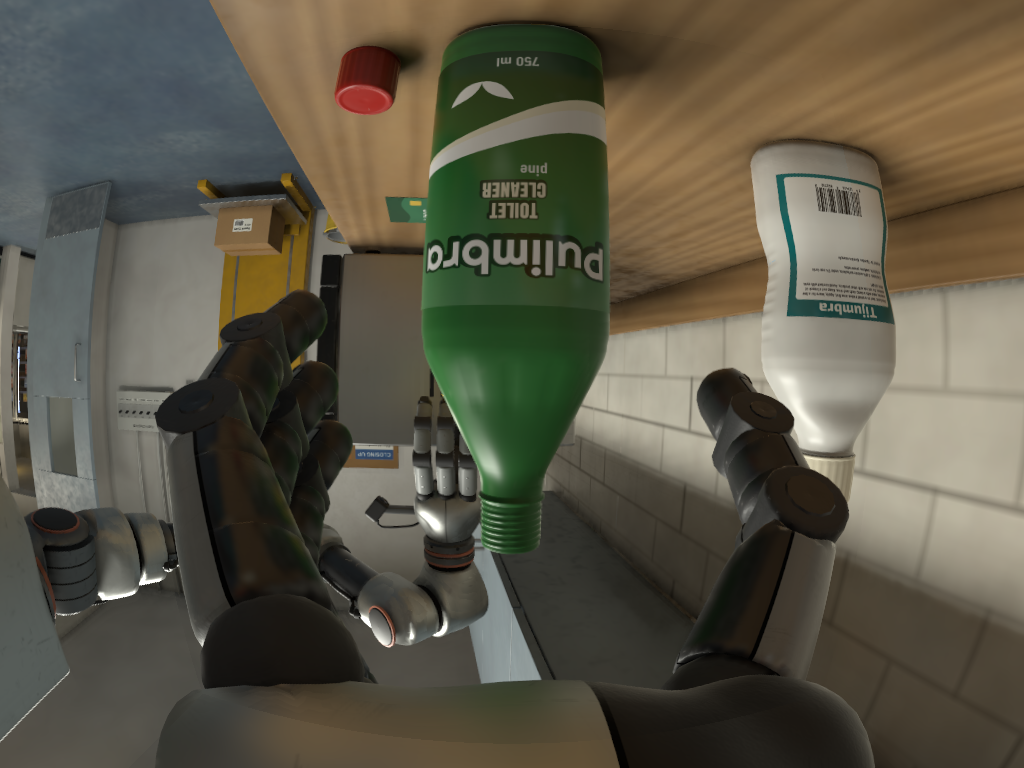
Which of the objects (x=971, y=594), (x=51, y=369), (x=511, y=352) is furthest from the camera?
(x=51, y=369)

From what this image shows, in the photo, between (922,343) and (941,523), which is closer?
(941,523)

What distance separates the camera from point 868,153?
0.803 ft

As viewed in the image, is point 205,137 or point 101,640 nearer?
point 205,137

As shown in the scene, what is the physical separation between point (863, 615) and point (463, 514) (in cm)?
48.5

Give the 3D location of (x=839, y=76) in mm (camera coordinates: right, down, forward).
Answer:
(189, -177, 173)

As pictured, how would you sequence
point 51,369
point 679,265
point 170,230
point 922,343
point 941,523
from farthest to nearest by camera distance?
1. point 170,230
2. point 51,369
3. point 679,265
4. point 922,343
5. point 941,523

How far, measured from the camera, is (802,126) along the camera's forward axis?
238 millimetres

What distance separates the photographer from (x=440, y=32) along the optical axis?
18.8 cm

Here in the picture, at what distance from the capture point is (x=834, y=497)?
0.081 meters

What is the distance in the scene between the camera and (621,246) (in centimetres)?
60.6

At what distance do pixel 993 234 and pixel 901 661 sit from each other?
1.439 ft

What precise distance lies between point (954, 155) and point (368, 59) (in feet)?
1.359

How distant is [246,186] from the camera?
221.5 cm

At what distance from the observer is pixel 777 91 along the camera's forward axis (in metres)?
0.207

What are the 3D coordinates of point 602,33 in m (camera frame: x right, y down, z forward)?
(0.047, -0.181, 0.185)

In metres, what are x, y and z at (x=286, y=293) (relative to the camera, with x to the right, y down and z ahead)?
(-1.427, -0.573, 2.621)

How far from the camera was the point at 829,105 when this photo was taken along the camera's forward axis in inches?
8.04

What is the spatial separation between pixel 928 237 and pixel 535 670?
0.754m

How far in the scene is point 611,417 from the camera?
1.168 meters

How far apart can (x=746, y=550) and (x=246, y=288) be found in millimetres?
3118

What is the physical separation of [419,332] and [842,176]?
0.544m
